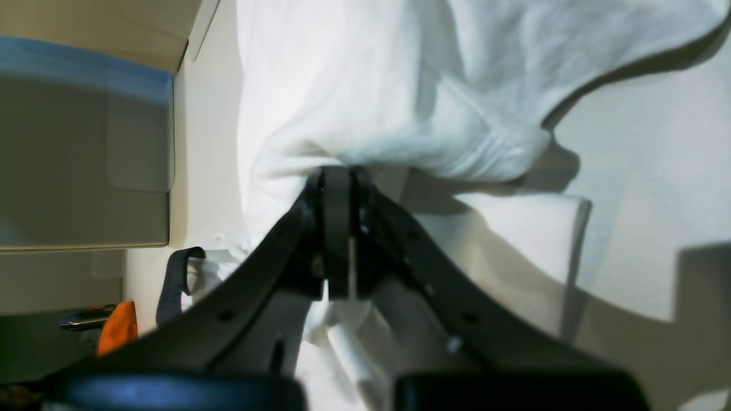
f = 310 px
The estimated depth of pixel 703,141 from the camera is 0.09 meters.
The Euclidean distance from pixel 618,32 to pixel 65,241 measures 0.66 meters.
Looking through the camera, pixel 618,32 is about 0.10 meters away.
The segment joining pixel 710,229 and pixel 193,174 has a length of 0.52 meters.
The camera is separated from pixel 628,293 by 0.10 meters.
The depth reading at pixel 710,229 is 0.09 meters.
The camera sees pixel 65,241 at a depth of 0.47 meters.
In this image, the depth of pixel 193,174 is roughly 0.47 meters.
